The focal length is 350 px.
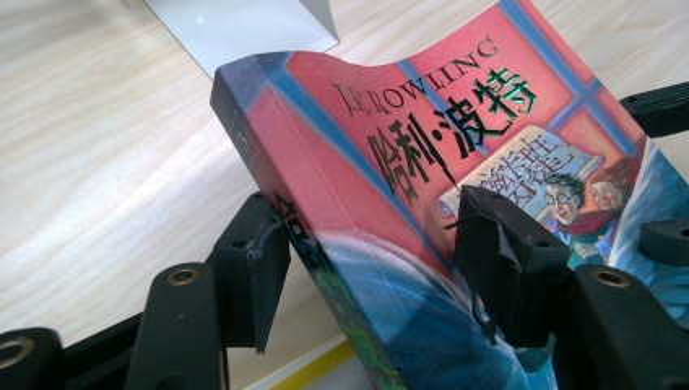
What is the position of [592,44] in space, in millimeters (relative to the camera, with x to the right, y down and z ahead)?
(201, -122, 283)

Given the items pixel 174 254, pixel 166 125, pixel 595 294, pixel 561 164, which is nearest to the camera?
pixel 595 294

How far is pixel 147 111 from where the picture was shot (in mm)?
195

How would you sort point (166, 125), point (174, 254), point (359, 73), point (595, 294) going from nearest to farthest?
point (595, 294) → point (359, 73) → point (174, 254) → point (166, 125)

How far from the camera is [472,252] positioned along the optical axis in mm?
91

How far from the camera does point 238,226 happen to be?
0.267 ft

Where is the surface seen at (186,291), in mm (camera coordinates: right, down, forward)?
(-29, 17, 64)

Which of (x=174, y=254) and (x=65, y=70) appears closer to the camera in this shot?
(x=174, y=254)

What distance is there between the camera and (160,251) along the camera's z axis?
17.2 cm

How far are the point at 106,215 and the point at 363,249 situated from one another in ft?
0.493

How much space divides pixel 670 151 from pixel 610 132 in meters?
0.168

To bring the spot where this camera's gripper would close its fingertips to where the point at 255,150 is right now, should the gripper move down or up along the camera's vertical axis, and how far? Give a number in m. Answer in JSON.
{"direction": "up", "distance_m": 0.019}

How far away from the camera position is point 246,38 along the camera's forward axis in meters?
0.222

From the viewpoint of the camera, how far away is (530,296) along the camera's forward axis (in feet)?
0.240

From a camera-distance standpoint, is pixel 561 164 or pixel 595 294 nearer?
pixel 595 294

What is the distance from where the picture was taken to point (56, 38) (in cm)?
20.1

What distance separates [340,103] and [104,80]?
0.169m

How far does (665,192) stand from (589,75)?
0.058 m

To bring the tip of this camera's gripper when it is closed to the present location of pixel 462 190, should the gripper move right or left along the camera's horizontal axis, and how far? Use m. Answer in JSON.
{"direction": "right", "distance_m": 0.024}

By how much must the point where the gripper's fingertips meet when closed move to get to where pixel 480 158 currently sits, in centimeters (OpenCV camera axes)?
(4.4, -2.2, 2.6)

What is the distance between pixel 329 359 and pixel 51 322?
0.411ft

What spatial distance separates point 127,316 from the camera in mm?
160

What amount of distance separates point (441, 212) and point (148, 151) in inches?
6.24

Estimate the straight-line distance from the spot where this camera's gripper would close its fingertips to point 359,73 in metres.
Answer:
0.048

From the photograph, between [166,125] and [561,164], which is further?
[166,125]

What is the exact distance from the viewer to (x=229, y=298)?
2.91 inches

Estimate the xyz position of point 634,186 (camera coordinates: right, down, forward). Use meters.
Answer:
(0.118, -0.004, 0.142)
